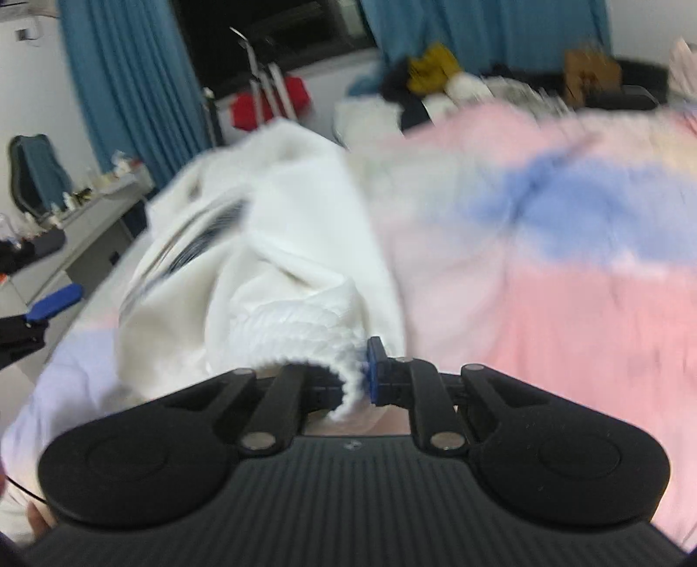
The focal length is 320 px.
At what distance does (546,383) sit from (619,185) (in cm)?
38.5

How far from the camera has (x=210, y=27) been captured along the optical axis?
53.74 inches

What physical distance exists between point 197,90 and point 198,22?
485 millimetres

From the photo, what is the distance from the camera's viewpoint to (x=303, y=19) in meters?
1.399

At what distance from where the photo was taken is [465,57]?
1.332 meters

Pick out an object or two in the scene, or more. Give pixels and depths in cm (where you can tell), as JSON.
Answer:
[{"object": "crumpled white garment", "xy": [279, 244]}, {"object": "pink-and-blue bedspread", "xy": [545, 284], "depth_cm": 26.5}]

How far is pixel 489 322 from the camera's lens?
251 mm

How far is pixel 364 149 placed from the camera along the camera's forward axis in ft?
2.160

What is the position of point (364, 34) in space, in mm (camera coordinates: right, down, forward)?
(51, -1297, 1440)

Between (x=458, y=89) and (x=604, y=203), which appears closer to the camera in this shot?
(x=604, y=203)

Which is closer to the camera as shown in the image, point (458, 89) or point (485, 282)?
point (485, 282)

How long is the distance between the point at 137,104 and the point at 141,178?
46.9 centimetres

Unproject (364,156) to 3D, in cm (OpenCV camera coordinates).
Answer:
(1.8, -23.1, 62.6)

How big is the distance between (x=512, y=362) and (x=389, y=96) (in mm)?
1269

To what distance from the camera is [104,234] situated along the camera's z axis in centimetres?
163.8

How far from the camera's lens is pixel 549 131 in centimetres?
49.0

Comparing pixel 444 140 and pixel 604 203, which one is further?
pixel 444 140

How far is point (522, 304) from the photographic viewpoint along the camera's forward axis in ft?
0.838
